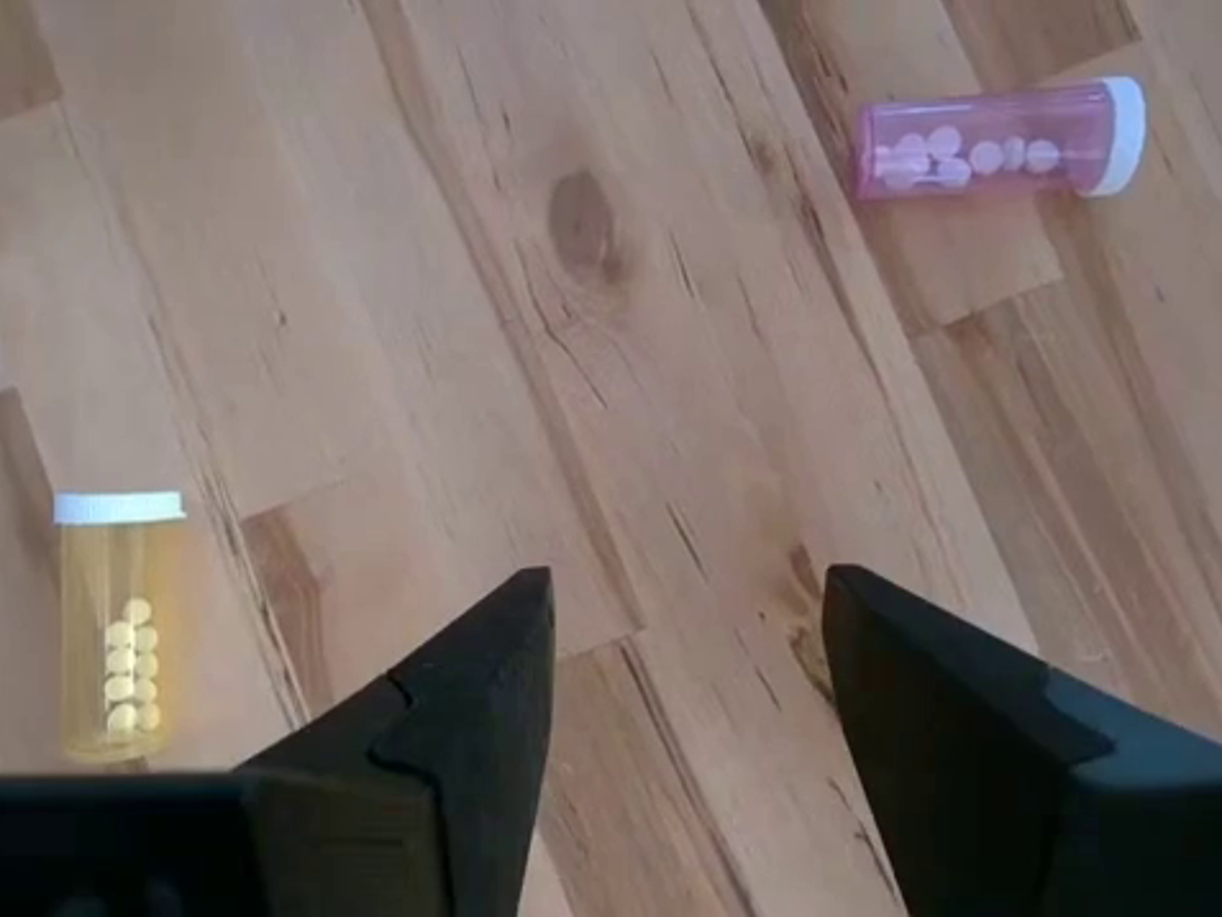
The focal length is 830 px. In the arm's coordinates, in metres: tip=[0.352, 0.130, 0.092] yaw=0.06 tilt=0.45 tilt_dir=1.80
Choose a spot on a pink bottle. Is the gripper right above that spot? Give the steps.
Pink bottle: at (1031, 139)
Spot straight below the gripper: (700, 564)
Gap right in the picture ≈ 0.084 m
Gap up in the picture ≈ 0.106 m
Picture right, in the arm's axes = (cos(yaw), sin(yaw)) = (cos(0.06), sin(0.06)) = (0.998, 0.060)
Picture up, in the arm's axes = (-sin(yaw), cos(yaw)) = (-0.060, 0.998)
Move = gap right × picture right + gap up × picture up = 0.084 × (0.998, 0.060) + 0.106 × (-0.060, 0.998) = (0.077, 0.111) m
Goal = tip + move = (0.352, 0.130) + (0.077, 0.111) = (0.429, 0.241) m
Distance to move = √(0.077² + 0.111²) = 0.135 m
Lined up (within 0.02 m)? 0.135 ≥ 0.02, so no
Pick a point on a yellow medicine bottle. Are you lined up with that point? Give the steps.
Yellow medicine bottle: at (121, 528)
Spot straight below the gripper: (700, 564)
Gap right in the picture ≈ -0.141 m
Gap up in the picture ≈ 0.008 m
Picture right, in the arm's axes = (cos(yaw), sin(yaw)) = (cos(0.06), sin(0.06)) = (0.998, 0.060)
Picture up, in the arm's axes = (-sin(yaw), cos(yaw)) = (-0.060, 0.998)
Move = gap right × picture right + gap up × picture up = -0.141 × (0.998, 0.060) + 0.008 × (-0.060, 0.998) = (-0.141, 0.000) m
Goal = tip + move = (0.352, 0.130) + (-0.141, 0.000) = (0.211, 0.130) m
Distance to move = √((-0.141)² + 0.000²) = 0.141 m
Lined up (within 0.02 m)? 0.141 ≥ 0.02, so no
